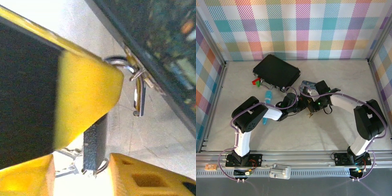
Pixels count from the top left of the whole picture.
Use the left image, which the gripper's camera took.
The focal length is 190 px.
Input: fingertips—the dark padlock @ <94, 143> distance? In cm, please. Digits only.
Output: 1.3
